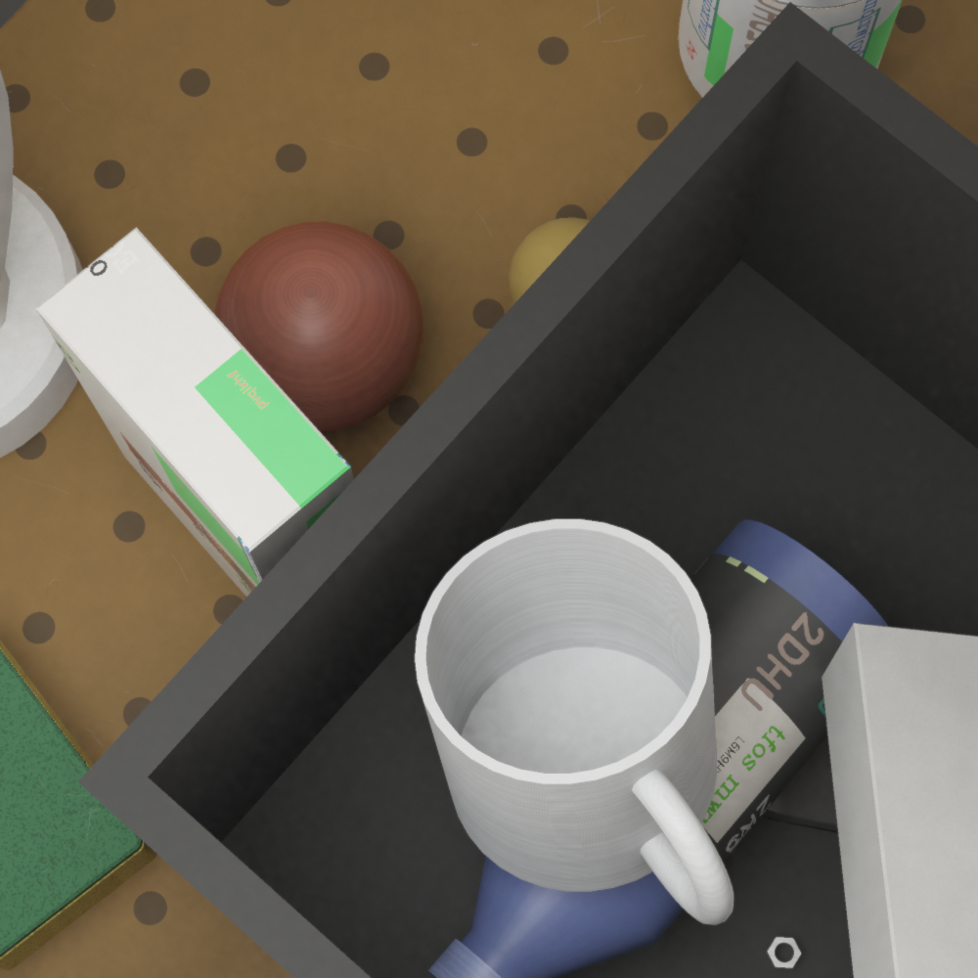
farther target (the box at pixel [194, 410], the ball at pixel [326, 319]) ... ball
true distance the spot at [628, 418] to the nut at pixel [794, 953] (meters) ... 0.192
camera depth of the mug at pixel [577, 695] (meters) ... 0.726
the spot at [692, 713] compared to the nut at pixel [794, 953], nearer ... spot at [692, 713]
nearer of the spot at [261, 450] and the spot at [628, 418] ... spot at [261, 450]
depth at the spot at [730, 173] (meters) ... 0.713
